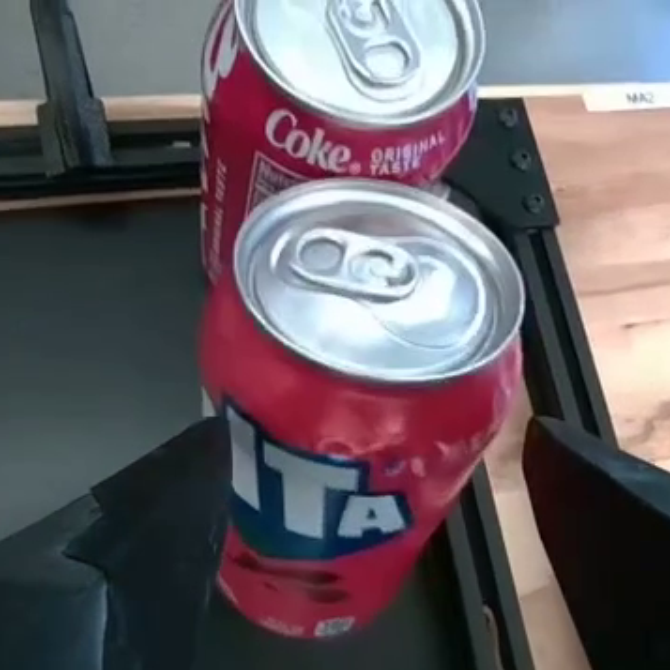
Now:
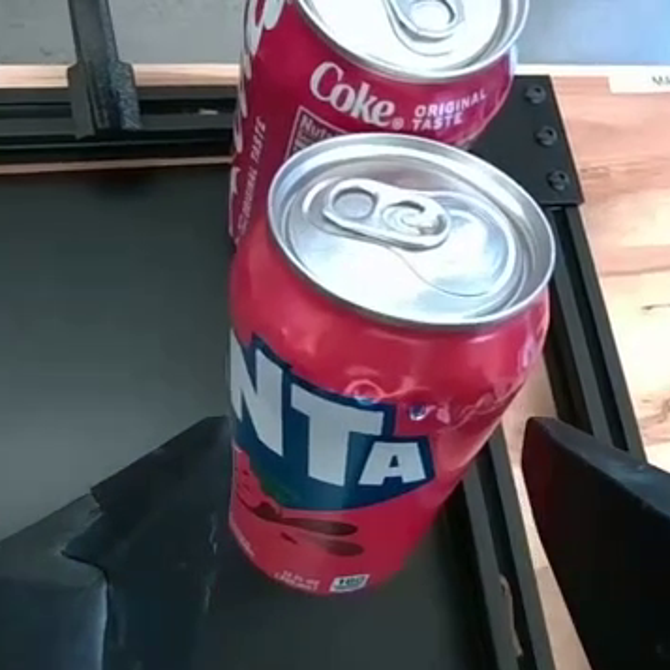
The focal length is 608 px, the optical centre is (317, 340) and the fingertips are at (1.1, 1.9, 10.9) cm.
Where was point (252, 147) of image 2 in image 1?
[216, 188]
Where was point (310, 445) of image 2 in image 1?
[285, 501]
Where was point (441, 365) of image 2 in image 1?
[413, 420]
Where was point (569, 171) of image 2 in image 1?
[544, 193]
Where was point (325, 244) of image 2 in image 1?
[293, 300]
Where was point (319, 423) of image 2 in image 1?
[294, 479]
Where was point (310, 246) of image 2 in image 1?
[278, 302]
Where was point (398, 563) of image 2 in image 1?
[382, 605]
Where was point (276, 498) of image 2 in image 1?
[257, 549]
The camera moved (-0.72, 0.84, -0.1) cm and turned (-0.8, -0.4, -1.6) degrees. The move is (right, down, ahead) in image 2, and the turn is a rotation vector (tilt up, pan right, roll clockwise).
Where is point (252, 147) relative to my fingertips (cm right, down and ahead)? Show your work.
Same point in image 1: (216, 188)
Lens distortion: small
With the camera's turn undone = (216, 188) rotated by (0.8, 0.4, 1.6) degrees = (224, 176)
Parallax in y = 176 - 147 = 29 px
Pixels from centre = 176 - 340 = -164 px
Depth = (focal length * move down - pixels from centre * move ahead) / parallax = (608 * 0.84 - (-164) * (-0.1)) / 29 = (510.72 - 16.4) / 29 = 494.32 / 29 = 17.0 cm
Right of the camera = (x - centre x) * depth / focal length = (252 - 317) * 17.0 / 608 = -1.8 cm
Down from the camera = (y - centre y) * depth / focal length = (147 - 340) * 17.0 / 608 = -5.4 cm
Offset = (right, down, depth) - fingertips = (-1.8, -5.4, 17.0) - (1.1, 1.9, 10.9) = (-2.9, -7.3, 6.1) cm
Between the fingers? no
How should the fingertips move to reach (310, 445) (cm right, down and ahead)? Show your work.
Same point in image 1: (285, 501)
Lens distortion: small
With the camera's turn undone = (285, 501) rotated by (0.8, 0.4, 1.6) degrees = (285, 491)
Parallax in y = 491 - 445 = 46 px
Pixels from centre = 491 - 340 = 151 px
Depth = (focal length * move down - pixels from centre * move ahead) / parallax = (608 * 0.84 - 151 * (-0.1)) / 46 = (510.72 - (-15.1)) / 46 = 525.82 / 46 = 11.4 cm
Right of the camera = (x - centre x) * depth / focal length = (310 - 317) * 11.4 / 608 = -0.1 cm
Down from the camera = (y - centre y) * depth / focal length = (445 - 340) * 11.4 / 608 = 2.0 cm
Offset = (right, down, depth) - fingertips = (-0.1, 2.0, 11.4) - (1.1, 1.9, 10.9) = (-1.2, 0.1, 0.5) cm
Between the fingers? yes
